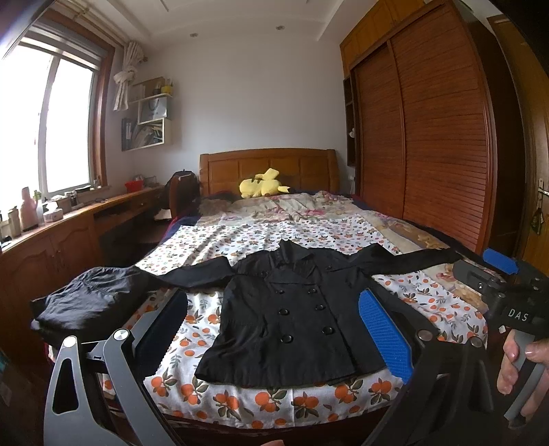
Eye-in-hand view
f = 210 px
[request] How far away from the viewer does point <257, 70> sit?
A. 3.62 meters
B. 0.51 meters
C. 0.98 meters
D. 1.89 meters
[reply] D
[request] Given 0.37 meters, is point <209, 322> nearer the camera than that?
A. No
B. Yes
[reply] A
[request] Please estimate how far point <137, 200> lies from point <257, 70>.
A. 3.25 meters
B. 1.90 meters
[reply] B
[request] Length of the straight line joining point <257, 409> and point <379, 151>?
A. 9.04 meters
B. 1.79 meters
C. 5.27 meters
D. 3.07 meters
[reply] B
